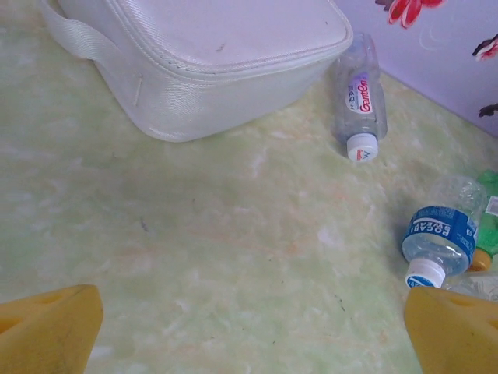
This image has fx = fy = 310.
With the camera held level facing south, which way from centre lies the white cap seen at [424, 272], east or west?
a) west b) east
a) west
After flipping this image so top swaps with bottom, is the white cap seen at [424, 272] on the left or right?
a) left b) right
b) right
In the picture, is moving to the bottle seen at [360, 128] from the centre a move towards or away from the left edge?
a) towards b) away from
b) away from
